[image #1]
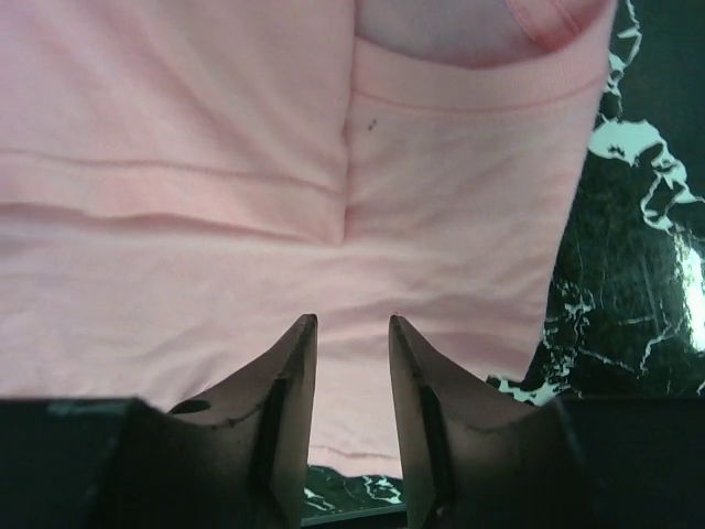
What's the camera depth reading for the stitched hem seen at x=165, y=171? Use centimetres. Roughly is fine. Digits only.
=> 17
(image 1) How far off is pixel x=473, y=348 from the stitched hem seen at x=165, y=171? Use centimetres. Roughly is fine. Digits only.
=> 16
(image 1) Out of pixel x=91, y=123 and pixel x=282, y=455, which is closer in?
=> pixel x=282, y=455
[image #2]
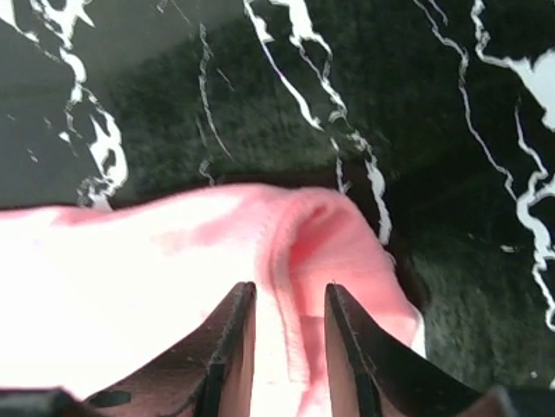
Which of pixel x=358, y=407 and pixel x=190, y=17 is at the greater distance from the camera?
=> pixel x=190, y=17
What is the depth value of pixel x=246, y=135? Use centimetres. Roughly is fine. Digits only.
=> 18
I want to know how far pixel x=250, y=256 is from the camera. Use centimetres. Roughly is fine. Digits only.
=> 17
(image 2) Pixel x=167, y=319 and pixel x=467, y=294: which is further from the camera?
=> pixel x=167, y=319
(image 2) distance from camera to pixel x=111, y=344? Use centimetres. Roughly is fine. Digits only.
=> 23
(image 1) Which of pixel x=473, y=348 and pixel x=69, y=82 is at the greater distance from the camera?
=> pixel x=473, y=348
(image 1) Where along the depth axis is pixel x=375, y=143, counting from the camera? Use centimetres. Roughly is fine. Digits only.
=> 16
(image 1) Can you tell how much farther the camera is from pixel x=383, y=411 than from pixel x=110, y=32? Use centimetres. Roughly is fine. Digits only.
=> 12
